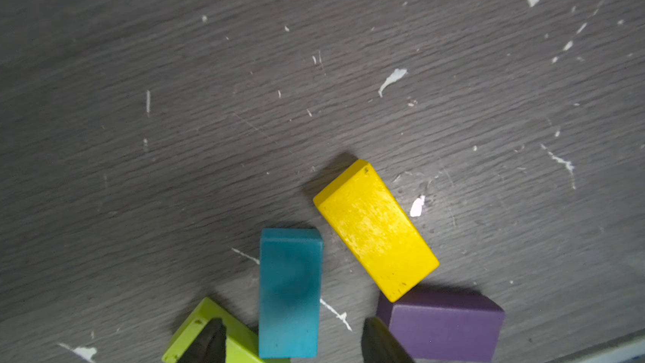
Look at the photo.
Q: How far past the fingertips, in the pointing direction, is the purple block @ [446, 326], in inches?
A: 0.9 in
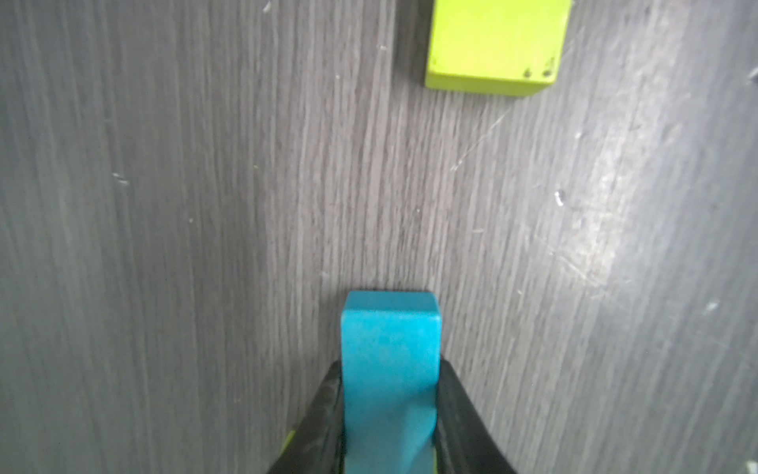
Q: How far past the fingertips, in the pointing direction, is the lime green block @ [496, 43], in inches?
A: 0.3 in
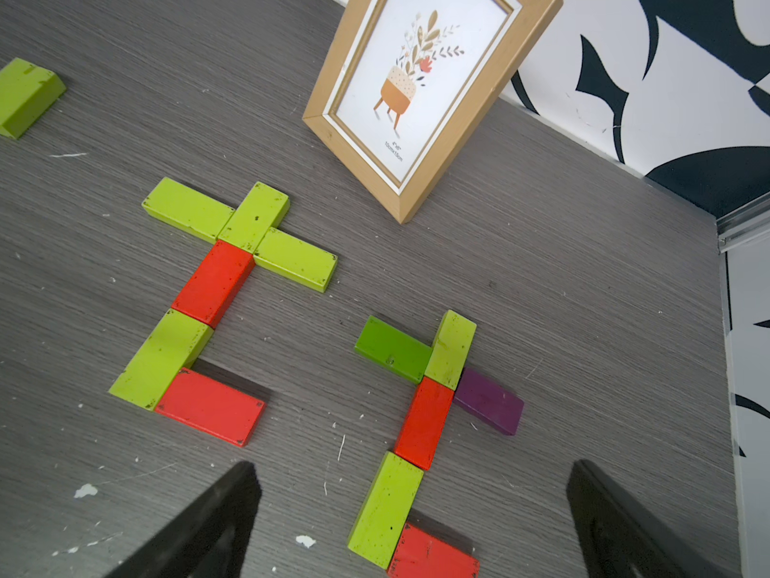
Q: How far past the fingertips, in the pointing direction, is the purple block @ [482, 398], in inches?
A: 5.5 in
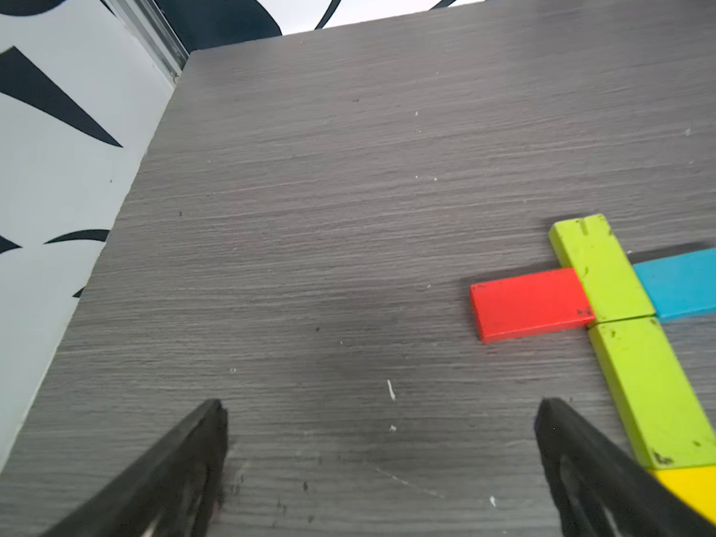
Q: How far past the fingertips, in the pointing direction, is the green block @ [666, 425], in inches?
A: 1.3 in
